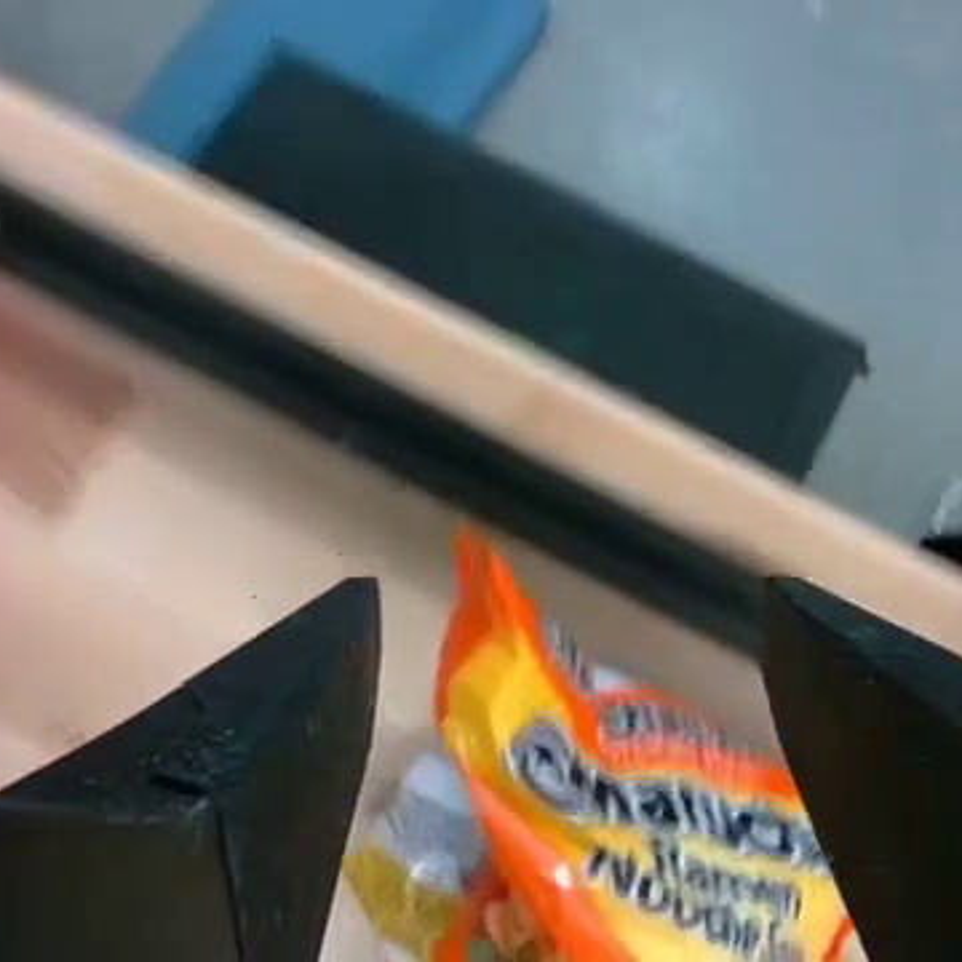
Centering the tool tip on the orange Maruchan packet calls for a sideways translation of 0.6 inches right.
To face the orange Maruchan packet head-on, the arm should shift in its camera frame down.
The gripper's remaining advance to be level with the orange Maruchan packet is 0.8 inches.
